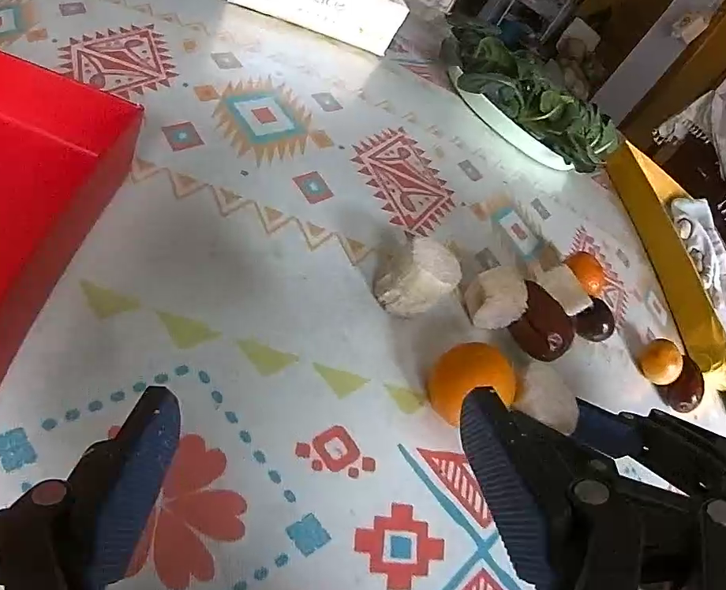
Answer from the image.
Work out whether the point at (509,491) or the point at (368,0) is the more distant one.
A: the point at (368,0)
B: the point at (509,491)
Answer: A
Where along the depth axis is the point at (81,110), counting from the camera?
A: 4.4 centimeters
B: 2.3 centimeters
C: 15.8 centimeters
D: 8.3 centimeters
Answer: C
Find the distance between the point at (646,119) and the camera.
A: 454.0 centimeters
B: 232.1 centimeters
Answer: B
